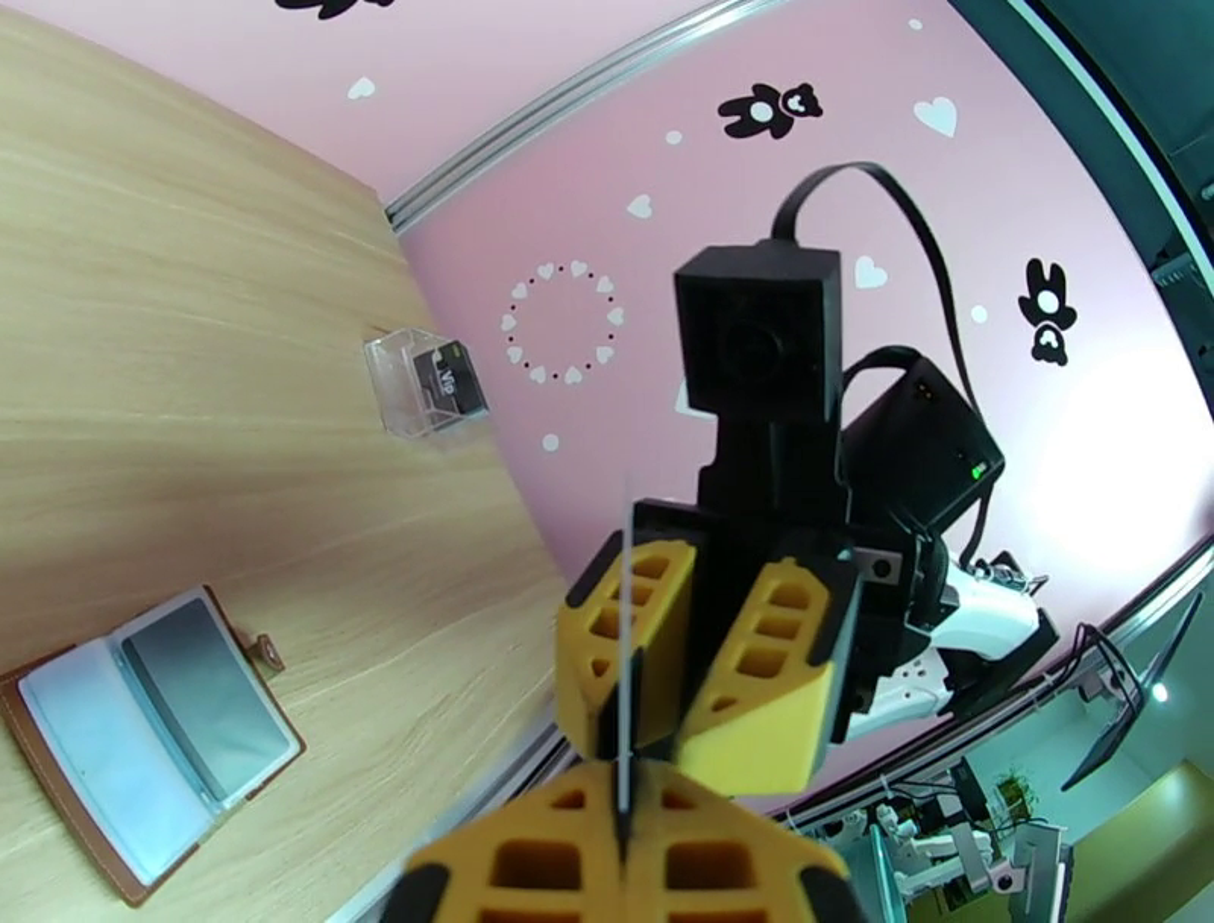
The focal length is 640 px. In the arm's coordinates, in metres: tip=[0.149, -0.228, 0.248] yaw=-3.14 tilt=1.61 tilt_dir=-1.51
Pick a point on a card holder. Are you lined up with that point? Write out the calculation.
Card holder: at (120, 773)
Where the gripper would land if lowered vertically: (119, 895)
Offset right in the picture ~ -0.027 m
Offset up in the picture ~ 0.047 m
Picture right, in the arm's axes = (cos(yaw), sin(yaw)) = (cos(-3.14), sin(-3.14)) = (-1.000, -0.002)
Picture up, in the arm's axes = (-sin(yaw), cos(yaw)) = (0.002, -1.000)
Move = offset right * picture right + offset up * picture up = -0.027 * (-1.000, -0.002) + 0.047 * (0.002, -1.000) = (0.027, -0.047) m
New position = tip + move = (0.149, -0.228) + (0.027, -0.047) = (0.176, -0.275) m
Length of the move = sqrt(0.027**2 + (-0.047)**2) = 0.054 m
Lined up (within 0.02 m)? 0.054 >= 0.02, so no
